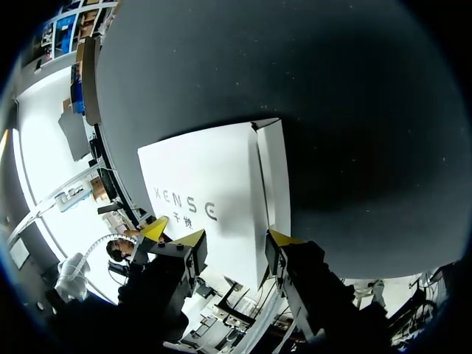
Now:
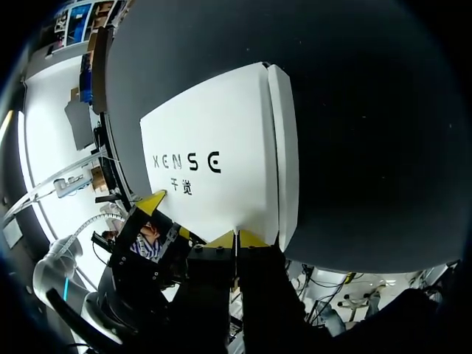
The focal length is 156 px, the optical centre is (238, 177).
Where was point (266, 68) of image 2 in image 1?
[255, 131]
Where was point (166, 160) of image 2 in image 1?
[167, 195]
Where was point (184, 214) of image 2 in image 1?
hidden
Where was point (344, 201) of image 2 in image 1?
[331, 228]
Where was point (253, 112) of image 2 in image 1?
[246, 179]
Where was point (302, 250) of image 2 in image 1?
hidden
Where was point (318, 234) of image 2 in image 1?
hidden
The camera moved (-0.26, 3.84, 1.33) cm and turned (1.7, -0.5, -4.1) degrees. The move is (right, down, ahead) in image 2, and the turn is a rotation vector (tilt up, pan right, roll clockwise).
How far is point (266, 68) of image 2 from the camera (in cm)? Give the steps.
Same point in image 1: (255, 131)
Lens distortion: too large to triangulate
Depth by eye ≈ 6.9 cm
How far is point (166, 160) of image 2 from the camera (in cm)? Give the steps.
Same point in image 1: (167, 195)
Lens distortion: too large to triangulate
Depth by eye ≈ 14.2 cm
